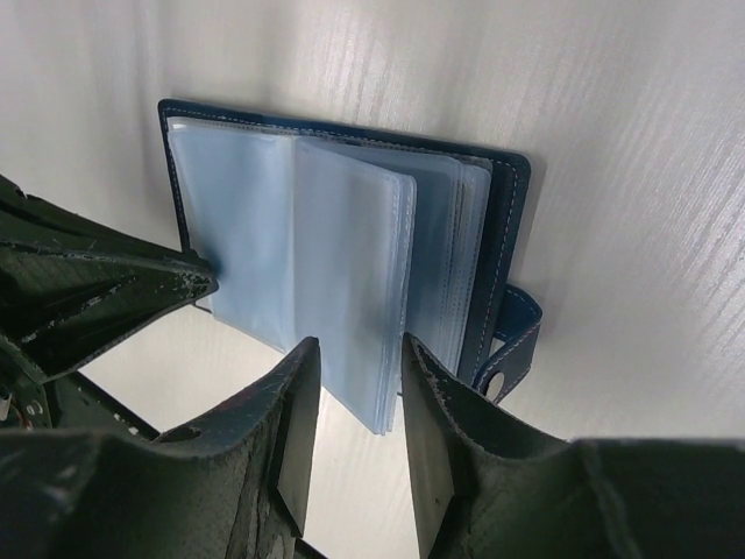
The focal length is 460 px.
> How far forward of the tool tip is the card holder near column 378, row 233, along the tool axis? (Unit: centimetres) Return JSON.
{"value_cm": 2.8}
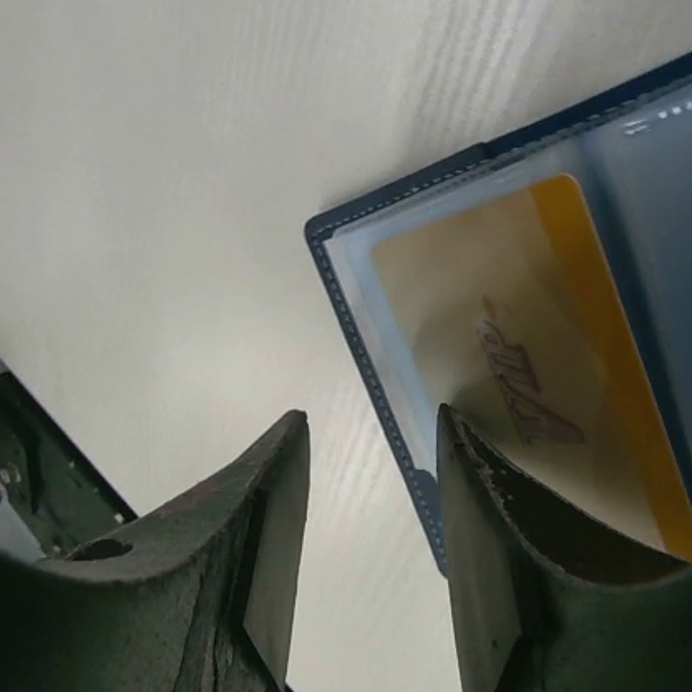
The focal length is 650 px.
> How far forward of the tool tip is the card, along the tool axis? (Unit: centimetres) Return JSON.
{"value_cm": 0.6}
